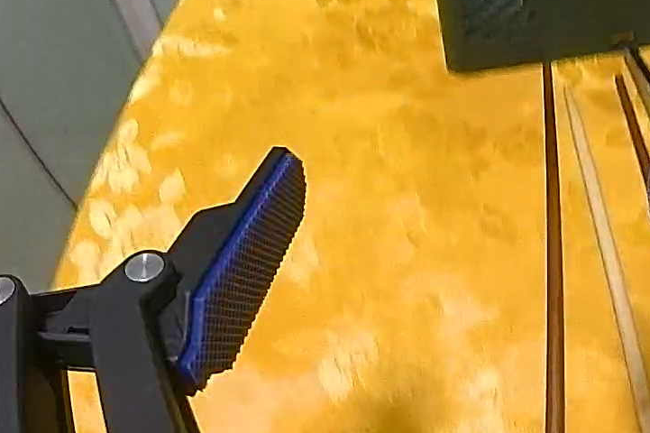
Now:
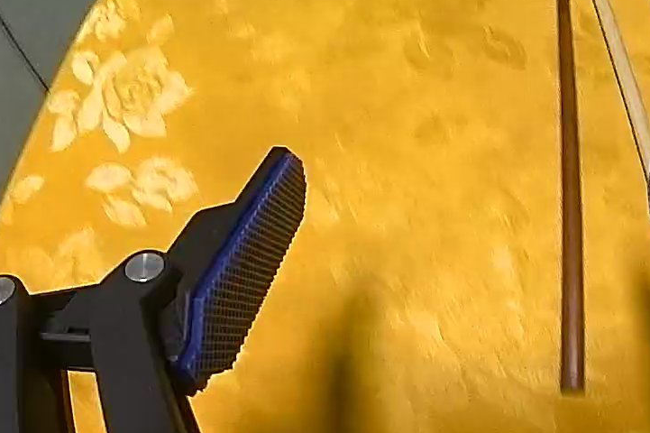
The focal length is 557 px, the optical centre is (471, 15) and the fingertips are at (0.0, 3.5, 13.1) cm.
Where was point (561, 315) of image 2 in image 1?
out of view
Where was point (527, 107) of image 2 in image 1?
[518, 285]
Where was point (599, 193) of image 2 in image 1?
[580, 364]
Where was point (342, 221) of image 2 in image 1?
[352, 391]
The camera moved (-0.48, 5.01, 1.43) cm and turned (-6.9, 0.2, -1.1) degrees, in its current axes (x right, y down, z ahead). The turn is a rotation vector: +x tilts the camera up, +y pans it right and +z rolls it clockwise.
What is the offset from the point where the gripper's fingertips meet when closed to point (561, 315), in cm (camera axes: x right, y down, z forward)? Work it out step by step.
In image 1: out of view, so can't triangulate
Estimated depth ~ 14.4 cm
Right of the camera ~ 2.6 cm
Down from the camera ~ 8.7 cm
From the fingertips = (right, down, depth) - fingertips = (2.6, 8.7, 14.4) - (0.0, 3.5, 13.1) = (2.6, 5.2, 1.3) cm
Between the fingers? no
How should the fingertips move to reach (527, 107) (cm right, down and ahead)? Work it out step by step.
In image 1: (518, 285)
Lens distortion: too large to triangulate
Estimated depth ~ 20.5 cm
Right of the camera = (x - centre x) * depth / focal length = (527 - 471) * 20.5 / 557 = 2.1 cm
Down from the camera = (y - centre y) * depth / focal length = (107 - 15) * 20.5 / 557 = 3.4 cm
From the fingertips = (right, down, depth) - fingertips = (2.1, 3.4, 20.5) - (0.0, 3.5, 13.1) = (2.1, -0.1, 7.4) cm
Between the fingers? no
